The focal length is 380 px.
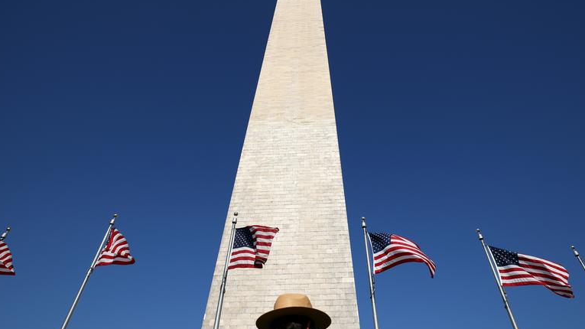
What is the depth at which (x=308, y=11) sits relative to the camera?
18619 millimetres

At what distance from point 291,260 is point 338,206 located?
215 cm

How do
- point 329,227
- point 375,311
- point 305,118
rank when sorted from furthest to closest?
point 305,118, point 329,227, point 375,311

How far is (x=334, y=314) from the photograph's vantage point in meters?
9.43

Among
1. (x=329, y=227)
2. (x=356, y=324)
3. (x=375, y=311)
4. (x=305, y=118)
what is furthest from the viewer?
(x=305, y=118)

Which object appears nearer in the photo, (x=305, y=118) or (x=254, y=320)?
(x=254, y=320)

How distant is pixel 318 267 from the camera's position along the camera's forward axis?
33.6 ft

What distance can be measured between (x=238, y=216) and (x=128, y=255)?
3772 millimetres

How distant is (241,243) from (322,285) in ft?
10.4

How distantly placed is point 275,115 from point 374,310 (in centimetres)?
846

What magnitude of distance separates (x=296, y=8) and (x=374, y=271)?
15336mm

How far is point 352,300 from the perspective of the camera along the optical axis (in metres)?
9.55

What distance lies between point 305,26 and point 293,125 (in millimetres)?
6525

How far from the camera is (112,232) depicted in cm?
845

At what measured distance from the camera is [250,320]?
9.51m

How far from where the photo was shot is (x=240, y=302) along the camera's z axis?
9837 mm

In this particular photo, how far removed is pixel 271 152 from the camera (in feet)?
42.6

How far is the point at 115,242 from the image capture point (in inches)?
323

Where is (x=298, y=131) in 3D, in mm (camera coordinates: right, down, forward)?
(213, -1173, 13422)

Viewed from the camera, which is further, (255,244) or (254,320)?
(254,320)

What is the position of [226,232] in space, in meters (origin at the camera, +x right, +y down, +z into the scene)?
(-1.90, 1.98, 11.08)

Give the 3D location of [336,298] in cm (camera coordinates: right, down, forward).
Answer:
(109, 333, 965)

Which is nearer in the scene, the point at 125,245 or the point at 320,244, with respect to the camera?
the point at 125,245
